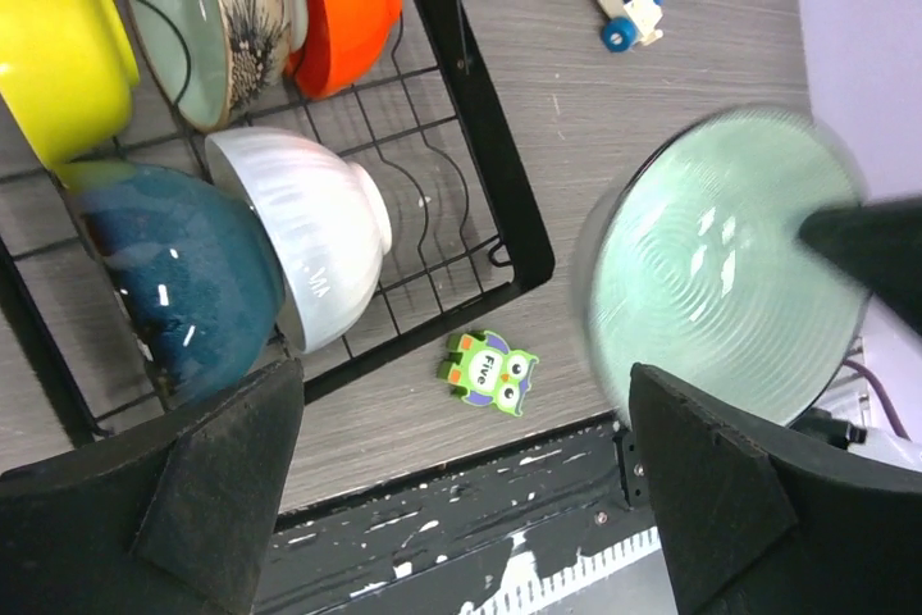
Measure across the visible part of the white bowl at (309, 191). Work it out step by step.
True span: about 9.7 cm
Opposite edges: (270, 129), (356, 319)
Span in the image = sqrt((356 - 270)^2 + (319 - 129)^2) = 209 px
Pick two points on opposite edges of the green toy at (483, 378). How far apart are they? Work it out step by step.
True span: about 5.3 cm
Opposite edges: (475, 405), (497, 336)
Span in the image = sqrt((497 - 475)^2 + (405 - 336)^2) = 72 px
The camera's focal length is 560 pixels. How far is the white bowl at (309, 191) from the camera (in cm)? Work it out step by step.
Depth = focal length * true span / span in the image = 560 * 9.7 / 209 = 26.0 cm
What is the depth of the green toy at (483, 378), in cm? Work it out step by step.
Depth = focal length * true span / span in the image = 560 * 5.3 / 72 = 41.2 cm
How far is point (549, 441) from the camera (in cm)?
45.1
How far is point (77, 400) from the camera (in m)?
0.264
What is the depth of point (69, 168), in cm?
21.6
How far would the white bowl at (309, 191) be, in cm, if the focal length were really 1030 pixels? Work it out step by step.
Depth = focal length * true span / span in the image = 1030 * 9.7 / 209 = 47.8 cm
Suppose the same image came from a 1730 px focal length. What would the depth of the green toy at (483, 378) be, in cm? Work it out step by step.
Depth = focal length * true span / span in the image = 1730 * 5.3 / 72 = 127.3 cm
